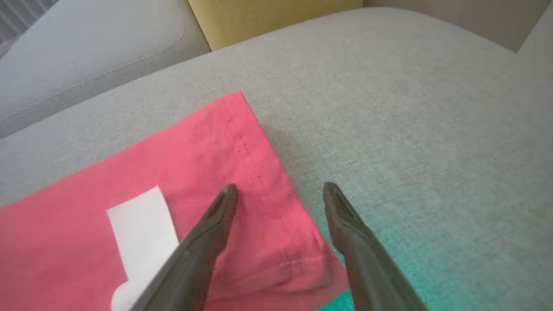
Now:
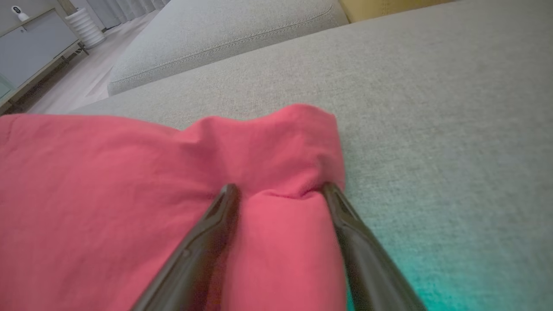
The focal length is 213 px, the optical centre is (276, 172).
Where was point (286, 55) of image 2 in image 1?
[98, 113]
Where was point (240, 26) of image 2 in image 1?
[89, 66]
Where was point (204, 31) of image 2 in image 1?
[51, 75]
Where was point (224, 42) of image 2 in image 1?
[74, 84]
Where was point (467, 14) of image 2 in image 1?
[253, 56]
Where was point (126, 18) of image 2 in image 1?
out of view
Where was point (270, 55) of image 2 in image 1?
[86, 114]
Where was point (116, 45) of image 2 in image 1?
out of view
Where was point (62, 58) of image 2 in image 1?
out of view
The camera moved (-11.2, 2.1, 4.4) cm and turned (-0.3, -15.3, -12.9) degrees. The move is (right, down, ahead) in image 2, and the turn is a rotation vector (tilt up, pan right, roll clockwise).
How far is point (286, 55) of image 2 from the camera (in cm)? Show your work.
In image 1: (98, 113)
Lens distortion: small
With the camera's turn undone = (98, 113) rotated by (0.3, 15.3, 12.9) degrees = (192, 94)
Shift in x = 192 - 286 = -94 px
Pixels from centre = 192 - 276 = -84 px
Depth = (focal length * move right - pixels from centre * move ahead) / shift = (213 * (-11.2) - (-84) * 4.4) / (-94) = (-2385.6 - (-369.6)) / (-94) = -2016 / (-94) = 21.4 cm
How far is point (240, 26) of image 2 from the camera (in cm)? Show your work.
In image 1: (89, 66)
Lens distortion: too large to triangulate
Depth by eye ≈ 39.9 cm
